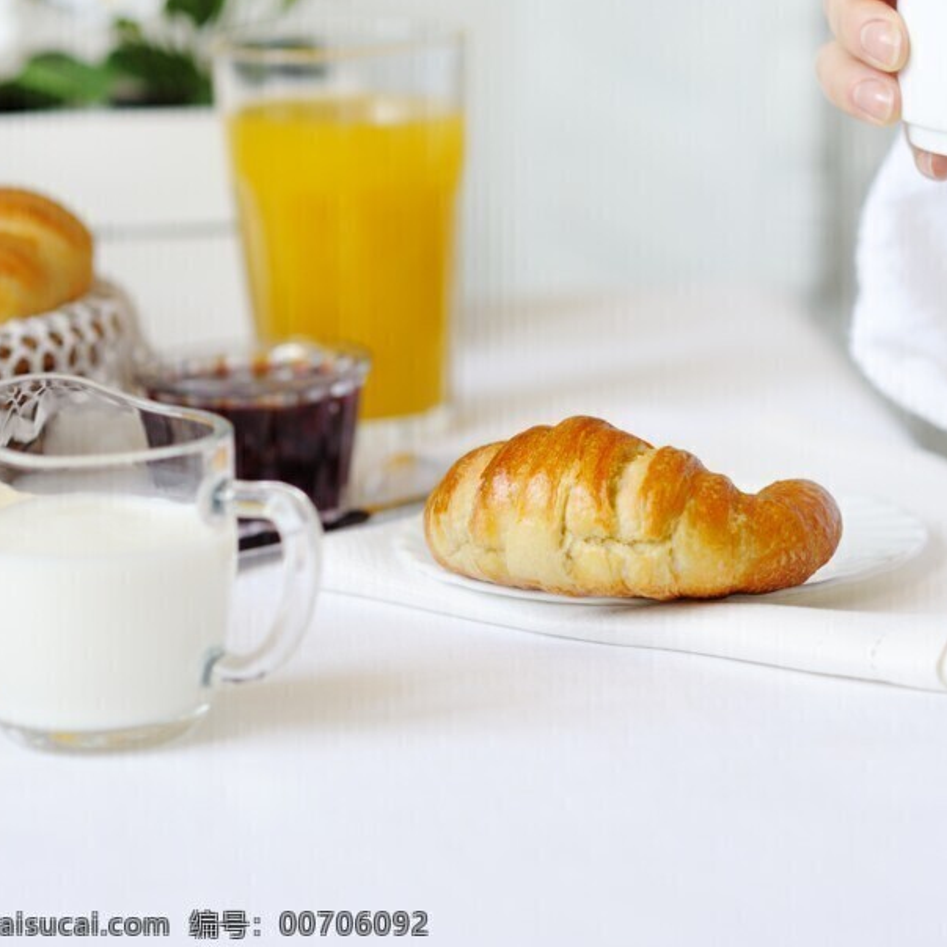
Operator: Of the two, the jar of jam and the glass of orange juice, which one is farther back?
Robot: The glass of orange juice.
Operator: Of the two, the white oval plate at pixel (848, 566) and point (296, 181), which one is farther back?
Robot: Point (296, 181).
Operator: Quick one: depth of the croissant on plate at pixel (619, 519)? No need to be exact.
Robot: 85 cm.
Operator: From the camera, how far is the folded cloth napkin? No need to be exact.
Robot: 88 cm.
